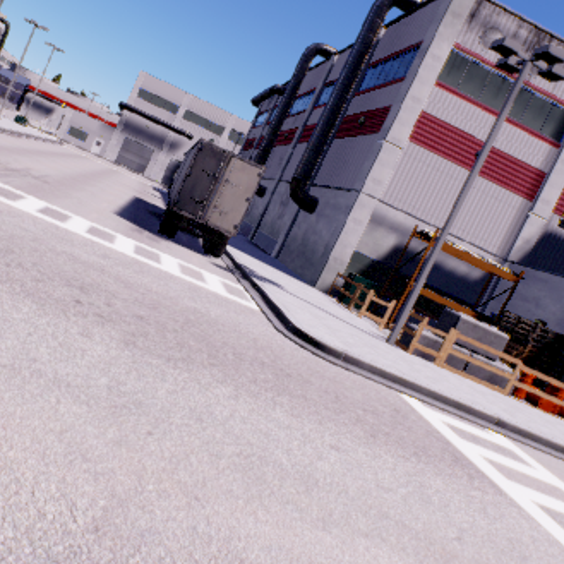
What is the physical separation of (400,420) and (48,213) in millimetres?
10114

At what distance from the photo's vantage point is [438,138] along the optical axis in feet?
85.3

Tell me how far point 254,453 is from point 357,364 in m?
7.42

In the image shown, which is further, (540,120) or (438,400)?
(540,120)

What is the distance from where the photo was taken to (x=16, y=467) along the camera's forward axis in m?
3.83

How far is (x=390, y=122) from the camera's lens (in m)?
25.4

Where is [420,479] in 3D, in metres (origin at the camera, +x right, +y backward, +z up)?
(1.81, -8.08, -2.64)

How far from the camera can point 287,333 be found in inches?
522

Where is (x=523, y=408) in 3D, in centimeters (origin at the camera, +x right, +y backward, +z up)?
(724, -1855, -379)

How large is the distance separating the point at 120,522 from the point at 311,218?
27566mm

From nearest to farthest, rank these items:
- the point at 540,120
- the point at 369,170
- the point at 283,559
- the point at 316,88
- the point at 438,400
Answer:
the point at 283,559 → the point at 438,400 → the point at 369,170 → the point at 540,120 → the point at 316,88

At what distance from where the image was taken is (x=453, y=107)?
84.9 ft

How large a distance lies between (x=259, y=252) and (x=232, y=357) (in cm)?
2332

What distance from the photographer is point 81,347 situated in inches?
256

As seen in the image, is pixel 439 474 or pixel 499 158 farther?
pixel 499 158

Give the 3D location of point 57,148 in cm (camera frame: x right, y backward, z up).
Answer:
(-2196, -5007, 1309)

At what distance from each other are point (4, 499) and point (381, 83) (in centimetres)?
2952

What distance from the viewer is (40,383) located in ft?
16.9

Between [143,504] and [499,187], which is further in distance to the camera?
[499,187]

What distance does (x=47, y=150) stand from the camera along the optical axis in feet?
132

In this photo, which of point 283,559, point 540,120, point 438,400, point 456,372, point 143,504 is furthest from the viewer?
point 540,120

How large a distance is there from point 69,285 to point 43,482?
536 cm

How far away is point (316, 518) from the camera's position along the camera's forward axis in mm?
5449
